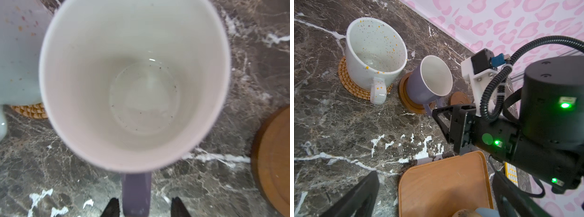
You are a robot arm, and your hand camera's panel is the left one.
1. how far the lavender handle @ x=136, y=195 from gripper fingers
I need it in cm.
Around 1.9cm, I'd say.
